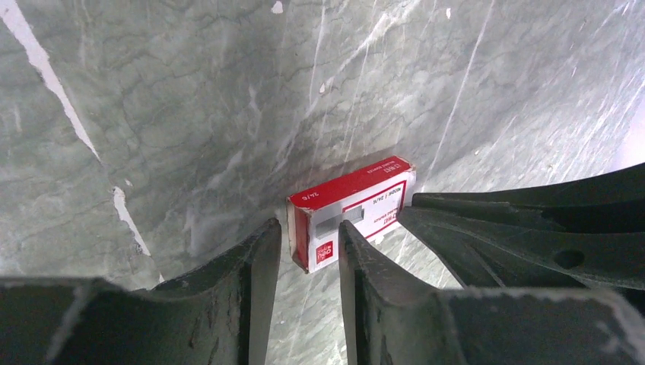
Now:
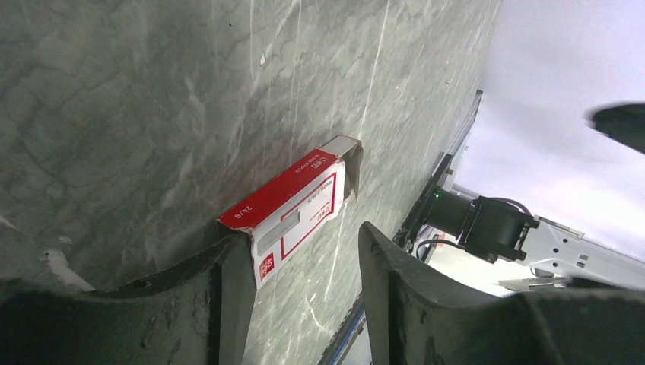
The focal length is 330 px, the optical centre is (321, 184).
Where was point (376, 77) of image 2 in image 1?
[449, 136]
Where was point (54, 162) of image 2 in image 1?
[137, 122]
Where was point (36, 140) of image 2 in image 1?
[130, 103]
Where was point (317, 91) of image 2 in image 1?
[376, 131]
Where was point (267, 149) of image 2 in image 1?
[314, 169]
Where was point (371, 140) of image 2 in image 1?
hidden
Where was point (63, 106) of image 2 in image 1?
[154, 84]
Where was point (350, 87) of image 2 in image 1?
[415, 136]
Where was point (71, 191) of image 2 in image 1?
[143, 147]
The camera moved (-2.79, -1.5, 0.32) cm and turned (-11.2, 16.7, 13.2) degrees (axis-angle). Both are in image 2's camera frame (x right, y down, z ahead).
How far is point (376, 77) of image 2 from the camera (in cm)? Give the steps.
Match in image 1: (449, 136)
Lens distortion: small
Corrected for the turn = (449, 136) rotated by (11.2, -16.7, -13.2) degrees = (330, 55)
Shift in x = 330 - 376 = -46 px
Pixels from centre = 330 - 321 = 9 px
Depth = (focal length * move right - pixels from centre * move ahead) / shift = (330 * (-2.79) - 9 * 0.32) / (-46) = (-920.7 - 2.88) / (-46) = -923.58 / (-46) = 20.1 cm
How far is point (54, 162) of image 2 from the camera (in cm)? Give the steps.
Match in image 1: (137, 122)
Lens distortion: small
Corrected for the turn = (137, 122) rotated by (11.2, -16.7, -13.2) degrees = (-57, 98)
Shift in x = -57 - 54 = -111 px
Pixels from centre = -57 - 321 = -378 px
Depth = (focal length * move right - pixels from centre * move ahead) / shift = (330 * (-2.79) - (-378) * 0.32) / (-111) = (-920.7 - (-120.96)) / (-111) = -799.74 / (-111) = 7.2 cm
